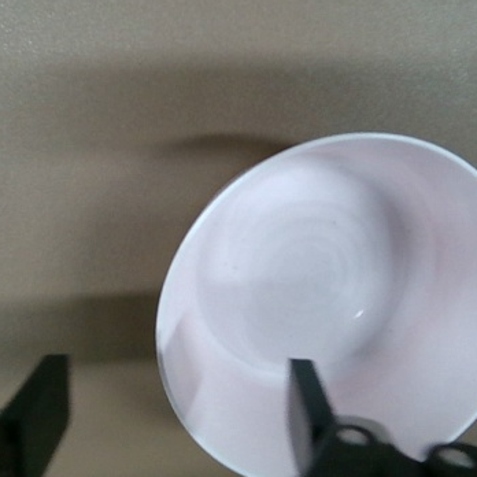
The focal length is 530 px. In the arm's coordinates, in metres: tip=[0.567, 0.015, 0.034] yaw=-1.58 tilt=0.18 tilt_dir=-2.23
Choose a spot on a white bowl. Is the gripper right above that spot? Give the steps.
White bowl: pixel (363, 255)
Where the gripper would land: (177, 401)
Gap right in the picture ≈ 0.072 m
Gap up in the picture ≈ 0.034 m
Picture right, in the arm's axes = (cos(yaw), sin(yaw)) = (cos(-1.58), sin(-1.58)) = (-0.009, -1.000)
Picture up, in the arm's axes = (-sin(yaw), cos(yaw)) = (1.000, -0.009)
Move = gap right * picture right + gap up * picture up = 0.072 * (-0.009, -1.000) + 0.034 * (1.000, -0.009) = (0.033, -0.072) m
New position = tip + move = (0.567, 0.015) + (0.033, -0.072) = (0.600, -0.057) m
Distance to move = sqrt(0.033^2 + (-0.072)^2) = 0.079 m
Lined up (within 0.02 m)? 0.079 >= 0.02, so no
